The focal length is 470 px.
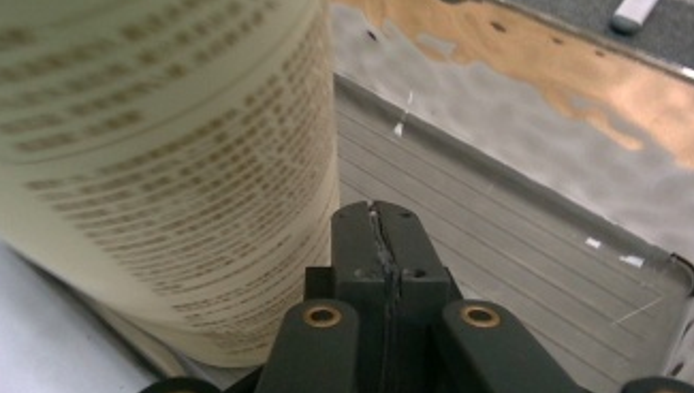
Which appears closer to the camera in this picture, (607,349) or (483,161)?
(607,349)

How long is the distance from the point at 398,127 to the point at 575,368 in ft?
0.408

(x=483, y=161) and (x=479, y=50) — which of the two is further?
(x=483, y=161)

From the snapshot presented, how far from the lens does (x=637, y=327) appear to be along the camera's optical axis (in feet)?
0.574

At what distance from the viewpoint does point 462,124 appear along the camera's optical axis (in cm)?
21.2

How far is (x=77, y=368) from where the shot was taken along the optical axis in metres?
0.171

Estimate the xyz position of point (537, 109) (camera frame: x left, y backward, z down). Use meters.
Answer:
(-0.072, -0.180, -0.033)

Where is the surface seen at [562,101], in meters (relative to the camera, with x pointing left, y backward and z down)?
(-0.078, -0.171, -0.034)

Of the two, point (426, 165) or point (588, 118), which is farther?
point (426, 165)

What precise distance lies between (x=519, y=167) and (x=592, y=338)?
7.5 centimetres

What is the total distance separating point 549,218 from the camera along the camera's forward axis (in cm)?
19.8

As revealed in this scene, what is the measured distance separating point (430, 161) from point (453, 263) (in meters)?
0.050

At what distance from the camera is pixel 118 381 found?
0.552 ft

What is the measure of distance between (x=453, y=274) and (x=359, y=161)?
6.6 centimetres

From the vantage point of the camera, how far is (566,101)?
0.556 feet

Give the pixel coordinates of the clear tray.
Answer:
(560,268)

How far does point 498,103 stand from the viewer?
190 mm

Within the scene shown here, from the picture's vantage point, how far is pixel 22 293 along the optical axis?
186 mm
